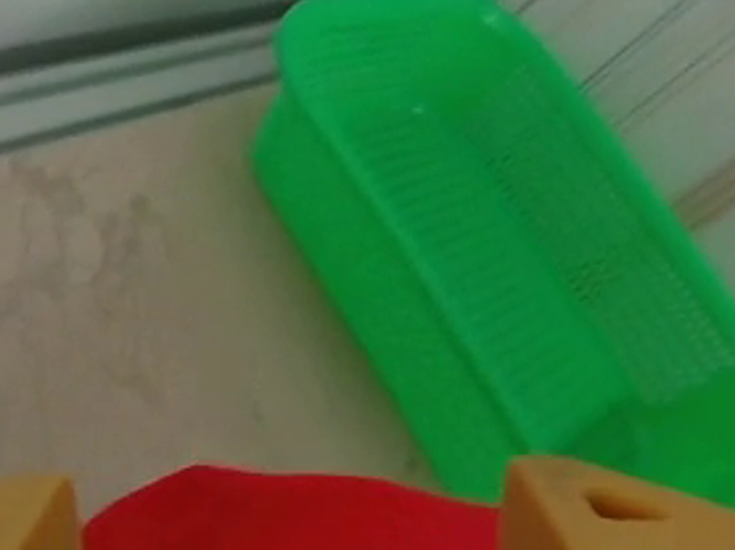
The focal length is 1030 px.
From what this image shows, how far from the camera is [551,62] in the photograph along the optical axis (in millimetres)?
737

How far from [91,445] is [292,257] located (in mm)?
187

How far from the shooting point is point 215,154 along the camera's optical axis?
0.627m

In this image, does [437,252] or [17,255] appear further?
[437,252]

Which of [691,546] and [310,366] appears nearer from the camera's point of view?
[691,546]

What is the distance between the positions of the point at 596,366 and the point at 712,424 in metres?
0.082

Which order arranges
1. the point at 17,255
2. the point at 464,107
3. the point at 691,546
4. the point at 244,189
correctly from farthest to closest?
the point at 464,107 > the point at 244,189 > the point at 17,255 > the point at 691,546

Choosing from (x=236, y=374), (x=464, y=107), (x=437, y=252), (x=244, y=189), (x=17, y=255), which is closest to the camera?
(x=17, y=255)

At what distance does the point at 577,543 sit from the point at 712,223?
721 mm

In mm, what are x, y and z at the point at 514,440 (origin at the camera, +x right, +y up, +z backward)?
(70, -79, -526)

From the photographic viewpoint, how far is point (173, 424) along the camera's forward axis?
0.516 metres

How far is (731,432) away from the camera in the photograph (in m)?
0.695

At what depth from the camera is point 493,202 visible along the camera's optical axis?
769 mm

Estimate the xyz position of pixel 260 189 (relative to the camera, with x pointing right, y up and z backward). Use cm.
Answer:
(-6.7, 5.4, -63.7)

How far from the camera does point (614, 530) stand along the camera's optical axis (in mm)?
81

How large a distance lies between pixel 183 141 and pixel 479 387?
23.0 centimetres

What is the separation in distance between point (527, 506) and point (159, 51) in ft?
1.991

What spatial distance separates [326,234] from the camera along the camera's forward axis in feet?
1.947

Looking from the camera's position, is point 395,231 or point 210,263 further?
point 210,263

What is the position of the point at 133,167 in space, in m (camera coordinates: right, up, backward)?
(-0.134, 0.061, -0.581)

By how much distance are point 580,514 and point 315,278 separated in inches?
21.54

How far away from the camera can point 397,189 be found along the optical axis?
71.5 centimetres

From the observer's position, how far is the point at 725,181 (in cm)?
74.3
